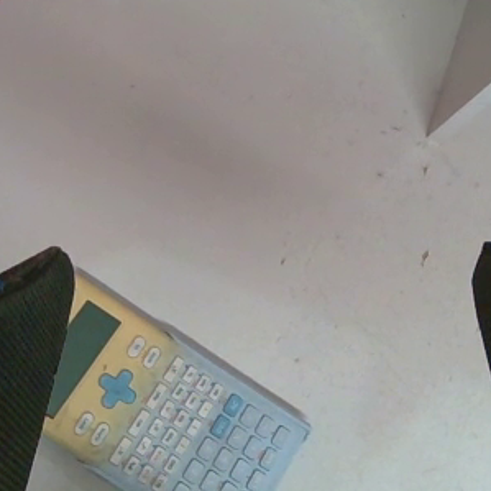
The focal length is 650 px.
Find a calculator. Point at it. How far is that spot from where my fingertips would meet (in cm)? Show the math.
Where the fingertips would meet: pixel (271, 262), depth ≈ 14.9 cm
Calculator: pixel (201, 444), depth ≈ 34.5 cm
Ahead = object depth - fingertip depth = 34.5 - 14.9 = 19.6 cm
Right of the fingertips ≈ -4.0 cm
Down from the fingertips ≈ 12.1 cm
Distance = sqrt(ahead^2 + right^2 + down^2) = sqrt(19.6^2 + (-4.0)^2 + 12.1^2) = 23.4 cm
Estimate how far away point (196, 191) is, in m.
0.406
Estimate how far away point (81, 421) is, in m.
0.336
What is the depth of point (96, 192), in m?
0.390
